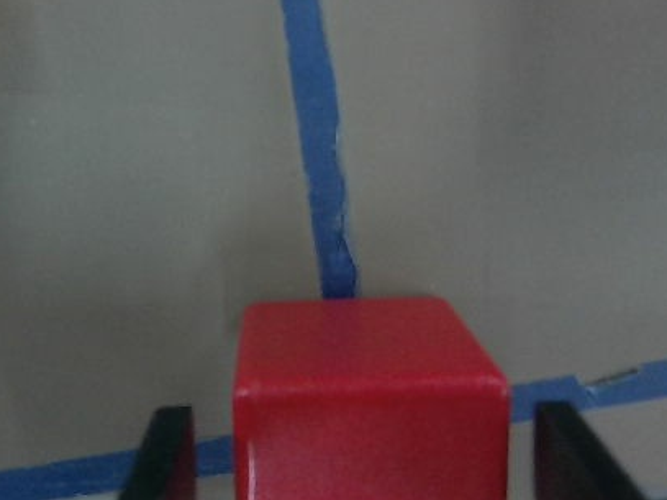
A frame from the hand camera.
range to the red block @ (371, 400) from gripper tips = 28 millimetres
